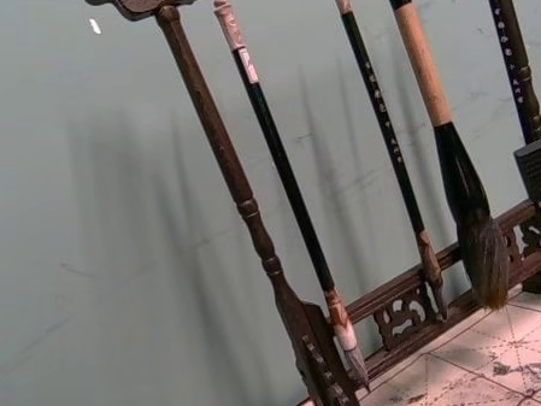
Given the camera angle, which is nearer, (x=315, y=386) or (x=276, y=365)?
(x=315, y=386)

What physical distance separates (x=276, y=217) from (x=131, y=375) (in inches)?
5.94

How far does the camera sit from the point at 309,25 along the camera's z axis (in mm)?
353

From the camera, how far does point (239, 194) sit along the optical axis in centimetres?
23.3

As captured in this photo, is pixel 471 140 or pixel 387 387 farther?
pixel 471 140

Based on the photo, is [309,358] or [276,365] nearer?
[309,358]

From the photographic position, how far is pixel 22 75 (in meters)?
0.310

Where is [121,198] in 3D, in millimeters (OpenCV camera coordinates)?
(-104, -3, 325)

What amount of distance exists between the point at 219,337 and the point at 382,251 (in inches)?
5.51

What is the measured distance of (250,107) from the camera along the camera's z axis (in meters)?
0.329

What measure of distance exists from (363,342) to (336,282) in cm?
6.6

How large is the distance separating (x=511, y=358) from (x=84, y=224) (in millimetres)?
277

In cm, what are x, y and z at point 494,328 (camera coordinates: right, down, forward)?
(13.9, 7.8, 29.5)

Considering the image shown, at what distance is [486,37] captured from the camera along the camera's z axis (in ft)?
1.346

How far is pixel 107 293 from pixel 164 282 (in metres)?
0.039

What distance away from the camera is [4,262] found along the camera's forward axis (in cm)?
30.0

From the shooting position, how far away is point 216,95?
0.325 meters

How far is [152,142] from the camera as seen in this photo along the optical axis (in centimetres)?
33.5

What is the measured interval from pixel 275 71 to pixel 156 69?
3.31 inches

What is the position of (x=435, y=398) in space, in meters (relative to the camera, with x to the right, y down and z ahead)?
(0.092, 0.109, 0.261)

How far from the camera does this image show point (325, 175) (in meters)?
0.357
